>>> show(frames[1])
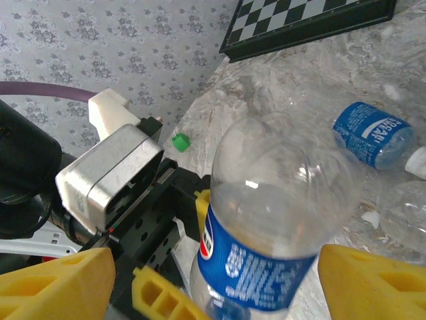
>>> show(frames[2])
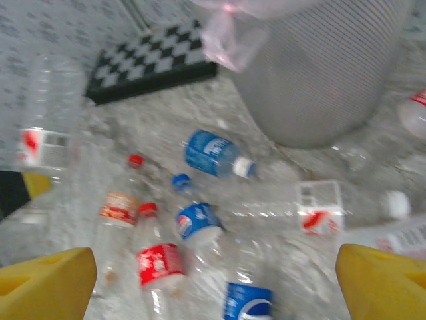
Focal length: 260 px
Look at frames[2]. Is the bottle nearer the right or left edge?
Left.
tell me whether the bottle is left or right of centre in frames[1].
Right.
